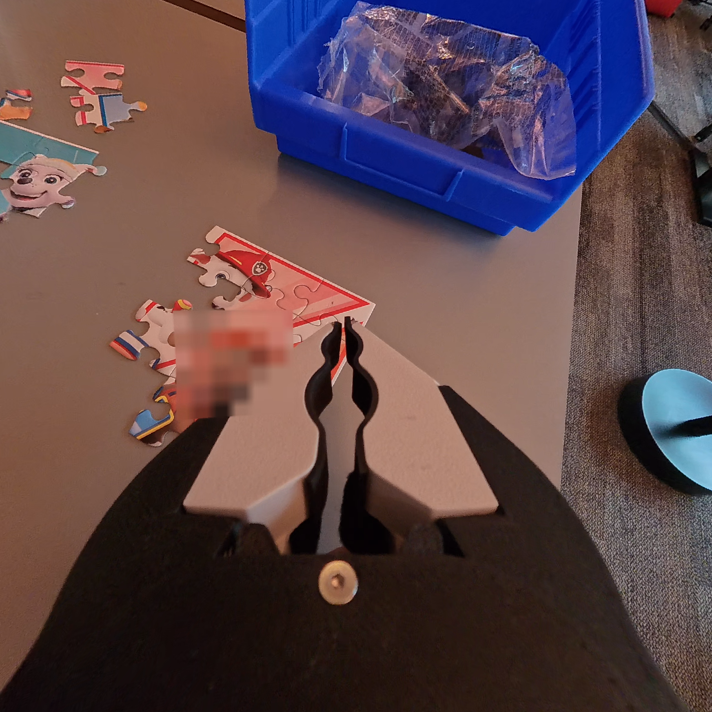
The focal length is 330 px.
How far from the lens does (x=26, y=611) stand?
12.3 cm

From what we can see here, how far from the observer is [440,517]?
63mm

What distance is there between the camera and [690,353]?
1.226 m

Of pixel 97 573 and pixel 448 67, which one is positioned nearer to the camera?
pixel 97 573

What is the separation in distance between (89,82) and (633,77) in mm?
365

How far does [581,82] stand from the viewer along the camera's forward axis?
24.1 centimetres

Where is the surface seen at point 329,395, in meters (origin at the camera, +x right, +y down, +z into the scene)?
(-0.010, 0.014, 0.114)

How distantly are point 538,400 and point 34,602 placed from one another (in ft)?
0.855

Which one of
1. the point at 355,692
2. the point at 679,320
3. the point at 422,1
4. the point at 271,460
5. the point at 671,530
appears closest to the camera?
the point at 355,692

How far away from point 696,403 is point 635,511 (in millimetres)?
406

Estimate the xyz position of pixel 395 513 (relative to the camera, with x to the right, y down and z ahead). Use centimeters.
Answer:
(0.8, 3.4, 7.0)

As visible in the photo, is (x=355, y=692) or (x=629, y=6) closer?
(x=355, y=692)

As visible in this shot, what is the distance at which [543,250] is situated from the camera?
26.0 centimetres

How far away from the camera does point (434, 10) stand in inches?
13.65

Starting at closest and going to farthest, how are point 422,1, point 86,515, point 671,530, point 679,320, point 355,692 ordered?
1. point 355,692
2. point 86,515
3. point 422,1
4. point 671,530
5. point 679,320

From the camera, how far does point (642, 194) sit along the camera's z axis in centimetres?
157.1

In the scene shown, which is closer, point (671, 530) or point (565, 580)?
point (565, 580)

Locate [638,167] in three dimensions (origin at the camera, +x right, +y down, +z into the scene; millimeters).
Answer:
(1367, -915, 1665)

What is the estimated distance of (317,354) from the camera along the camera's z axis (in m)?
0.108

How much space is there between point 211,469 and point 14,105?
0.331m

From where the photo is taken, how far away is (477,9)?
34.0 centimetres

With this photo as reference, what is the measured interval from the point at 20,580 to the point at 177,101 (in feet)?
1.047

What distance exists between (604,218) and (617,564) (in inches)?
51.76
